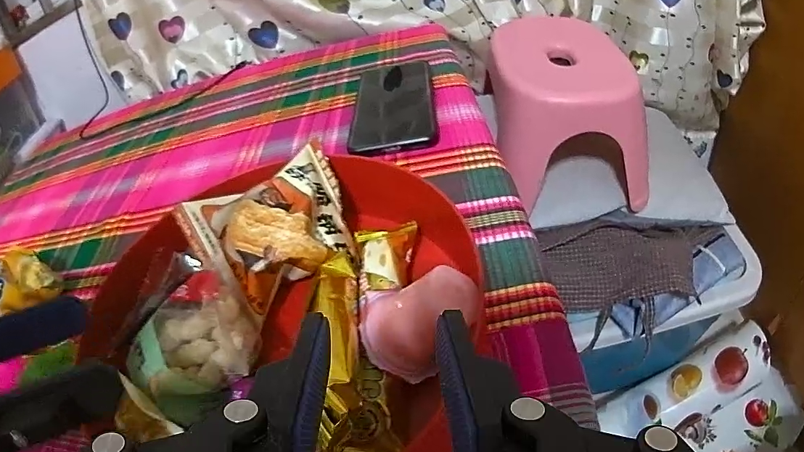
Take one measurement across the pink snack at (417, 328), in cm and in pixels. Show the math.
Real size ≈ 5.2 cm
Edges: (364, 350), (484, 301)
Size in pixels = √((484 - 364)² + (350 - 301)²) = 130 px
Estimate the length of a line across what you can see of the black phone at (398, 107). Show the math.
Real size ≈ 7.6 cm
Edges: (353, 113), (434, 103)
Size in pixels = √((434 - 353)² + (113 - 103)²) = 82 px
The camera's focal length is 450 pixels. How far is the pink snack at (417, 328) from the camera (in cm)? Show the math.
Depth = focal length × real size / size in pixels = 450 × 5.2 / 130 = 18.0 cm
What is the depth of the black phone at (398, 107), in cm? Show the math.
Depth = focal length × real size / size in pixels = 450 × 7.6 / 82 = 41.7 cm
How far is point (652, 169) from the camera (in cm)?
58.6
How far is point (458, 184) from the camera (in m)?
0.311
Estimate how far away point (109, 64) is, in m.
0.692
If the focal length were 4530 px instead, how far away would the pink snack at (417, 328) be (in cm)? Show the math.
Depth = focal length × real size / size in pixels = 4530 × 5.2 / 130 = 181.2 cm
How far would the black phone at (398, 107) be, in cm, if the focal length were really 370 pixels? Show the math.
Depth = focal length × real size / size in pixels = 370 × 7.6 / 82 = 34.3 cm
